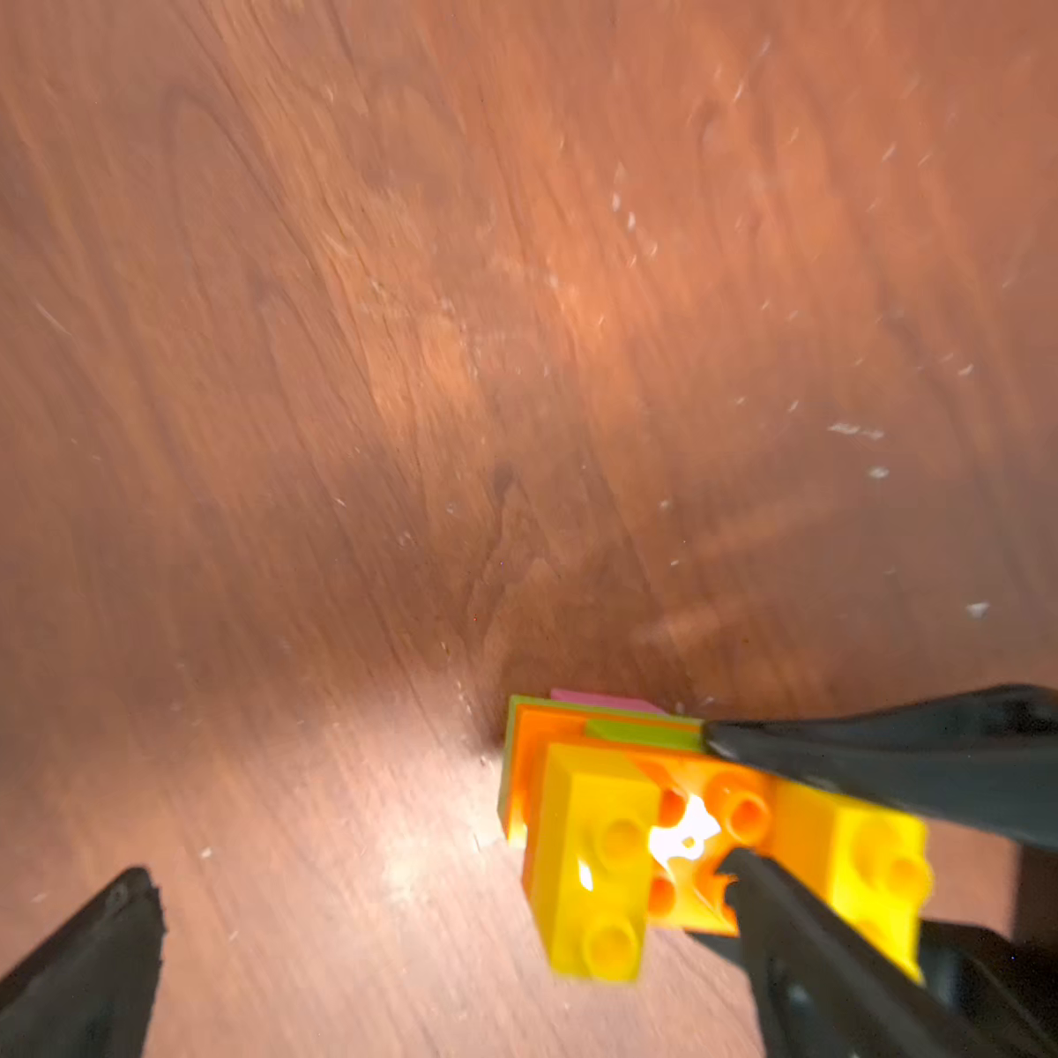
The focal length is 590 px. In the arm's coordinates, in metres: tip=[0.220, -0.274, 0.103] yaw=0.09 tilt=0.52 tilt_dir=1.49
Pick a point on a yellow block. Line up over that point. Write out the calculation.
Yellow block: at (601, 825)
Where the gripper would land: (426, 732)
Gap right in the picture ≈ 0.028 m
Gap up in the picture ≈ 0.002 m
Picture right, in the arm's axes = (cos(yaw), sin(yaw)) = (cos(0.09), sin(0.09)) = (0.996, 0.090)
Picture up, in the arm's axes = (-sin(yaw), cos(yaw)) = (-0.090, 0.996)
Move = gap right × picture right + gap up × picture up = 0.028 × (0.996, 0.090) + 0.002 × (-0.090, 0.996) = (0.028, 0.005) m
Target = tip + move = (0.220, -0.274) + (0.028, 0.005) = (0.248, -0.269) m
Distance to move = √(0.028² + 0.005²) = 0.028 m
Lined up before the move (within 0.02 m)? 0.028 ≥ 0.02, so no
